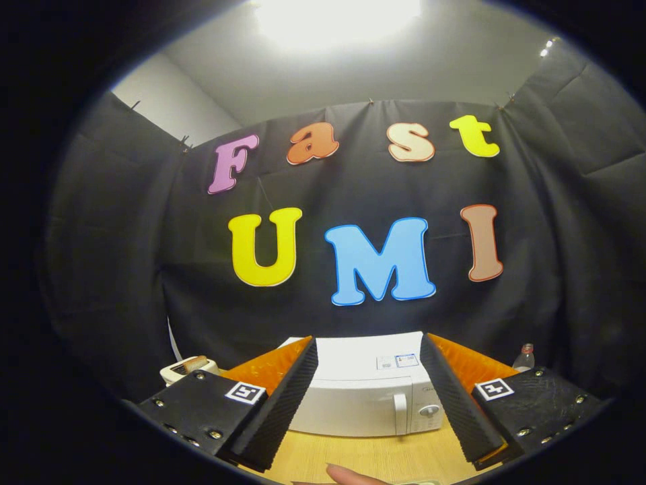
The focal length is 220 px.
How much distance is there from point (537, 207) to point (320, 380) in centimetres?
97.2

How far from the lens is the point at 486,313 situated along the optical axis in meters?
0.557

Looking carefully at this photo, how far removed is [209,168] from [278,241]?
63.6 cm

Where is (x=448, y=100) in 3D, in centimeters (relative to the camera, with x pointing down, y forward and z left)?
(-87.0, 77.5, -58.6)

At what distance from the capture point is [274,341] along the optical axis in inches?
28.71

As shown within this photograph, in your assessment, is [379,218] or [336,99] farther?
[336,99]

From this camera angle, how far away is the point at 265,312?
75.2 cm

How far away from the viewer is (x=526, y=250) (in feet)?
1.765

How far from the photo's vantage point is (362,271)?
2.246 ft

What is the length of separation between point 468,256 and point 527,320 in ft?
1.307

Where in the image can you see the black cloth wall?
[108, 269]

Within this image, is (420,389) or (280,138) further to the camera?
(280,138)

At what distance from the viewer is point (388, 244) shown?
676 millimetres

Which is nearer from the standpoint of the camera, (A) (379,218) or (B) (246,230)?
(A) (379,218)

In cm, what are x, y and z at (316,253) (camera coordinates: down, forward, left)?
(4.2, 74.3, 2.2)

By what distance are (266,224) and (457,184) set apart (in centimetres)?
72.0

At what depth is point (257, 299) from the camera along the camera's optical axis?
0.766 meters

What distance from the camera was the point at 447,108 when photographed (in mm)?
742
